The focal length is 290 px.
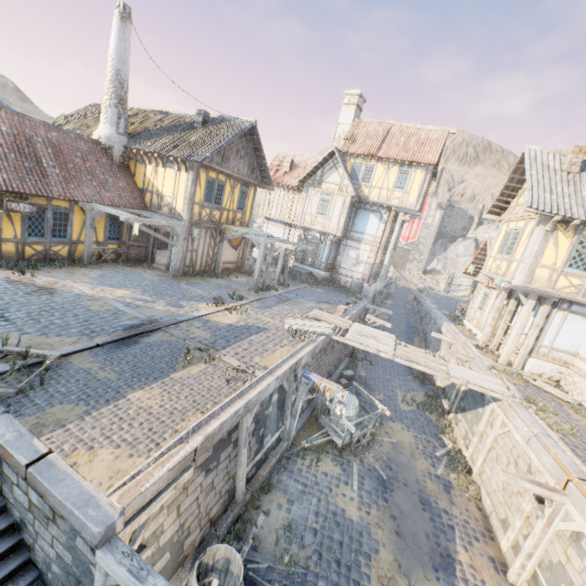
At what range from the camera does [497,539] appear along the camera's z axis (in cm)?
888

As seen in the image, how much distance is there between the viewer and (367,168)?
21.3 meters

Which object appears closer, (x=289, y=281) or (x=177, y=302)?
(x=177, y=302)

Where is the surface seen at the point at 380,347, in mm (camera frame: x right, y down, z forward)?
(3588, 2236, 12023)

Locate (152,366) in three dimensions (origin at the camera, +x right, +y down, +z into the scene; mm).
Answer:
(-3622, 1899, 7551)

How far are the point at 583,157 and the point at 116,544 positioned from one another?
19.9 metres

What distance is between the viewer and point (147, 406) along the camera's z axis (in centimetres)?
616

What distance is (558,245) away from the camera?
1200 cm

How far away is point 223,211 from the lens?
17.3m

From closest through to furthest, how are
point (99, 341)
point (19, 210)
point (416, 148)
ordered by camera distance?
point (99, 341), point (19, 210), point (416, 148)

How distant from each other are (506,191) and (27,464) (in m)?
19.7

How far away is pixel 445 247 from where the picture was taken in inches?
2117

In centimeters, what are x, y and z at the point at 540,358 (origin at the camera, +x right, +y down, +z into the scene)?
(1131, 299, 1338)

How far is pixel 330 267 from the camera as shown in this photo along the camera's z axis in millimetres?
24047

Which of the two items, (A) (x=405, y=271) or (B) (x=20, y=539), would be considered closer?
(B) (x=20, y=539)

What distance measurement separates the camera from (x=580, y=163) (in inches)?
484

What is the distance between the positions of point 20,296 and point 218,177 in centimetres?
1029

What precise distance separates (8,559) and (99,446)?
2116 mm

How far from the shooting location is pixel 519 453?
9219 mm

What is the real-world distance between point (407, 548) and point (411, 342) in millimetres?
17094

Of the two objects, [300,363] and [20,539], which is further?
[300,363]

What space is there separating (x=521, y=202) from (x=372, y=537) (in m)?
15.3

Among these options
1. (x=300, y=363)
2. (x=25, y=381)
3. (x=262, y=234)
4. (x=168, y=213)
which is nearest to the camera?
(x=25, y=381)
